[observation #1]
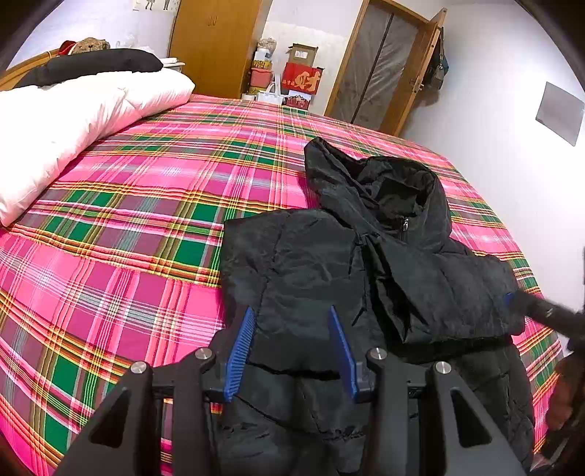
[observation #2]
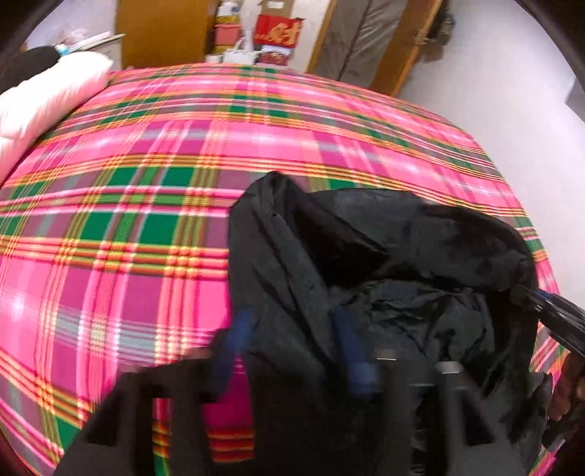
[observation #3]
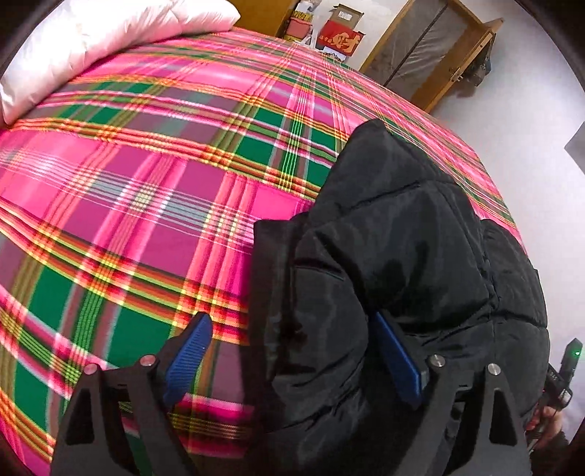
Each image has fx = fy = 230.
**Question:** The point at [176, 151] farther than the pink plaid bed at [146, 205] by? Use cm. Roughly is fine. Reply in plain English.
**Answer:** The point at [176, 151] is farther by 3 centimetres.

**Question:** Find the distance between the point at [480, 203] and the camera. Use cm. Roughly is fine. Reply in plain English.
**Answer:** 50 centimetres, roughly.

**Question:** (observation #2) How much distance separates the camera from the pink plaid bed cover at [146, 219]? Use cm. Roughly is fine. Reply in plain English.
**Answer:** Roughly 19 centimetres.

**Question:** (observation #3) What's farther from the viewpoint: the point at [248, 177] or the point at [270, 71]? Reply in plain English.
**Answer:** The point at [270, 71] is deeper.

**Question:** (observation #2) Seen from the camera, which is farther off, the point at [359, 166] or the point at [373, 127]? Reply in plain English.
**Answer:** The point at [373, 127] sits farther back.

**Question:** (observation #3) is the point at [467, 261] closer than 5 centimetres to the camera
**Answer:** no

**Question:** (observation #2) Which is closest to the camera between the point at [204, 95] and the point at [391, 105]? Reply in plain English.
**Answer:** That's the point at [204, 95].

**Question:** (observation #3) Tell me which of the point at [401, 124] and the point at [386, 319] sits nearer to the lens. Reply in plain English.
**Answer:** That would be the point at [386, 319].

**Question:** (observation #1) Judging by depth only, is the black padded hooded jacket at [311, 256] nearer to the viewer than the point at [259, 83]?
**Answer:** yes

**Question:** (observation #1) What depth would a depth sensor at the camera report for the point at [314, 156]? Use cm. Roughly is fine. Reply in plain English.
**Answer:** Maybe 40 centimetres.

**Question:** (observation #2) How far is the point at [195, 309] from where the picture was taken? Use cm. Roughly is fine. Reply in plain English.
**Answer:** That's 16 centimetres.

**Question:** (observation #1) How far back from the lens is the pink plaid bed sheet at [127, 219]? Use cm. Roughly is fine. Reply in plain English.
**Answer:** Estimated at 28 centimetres.

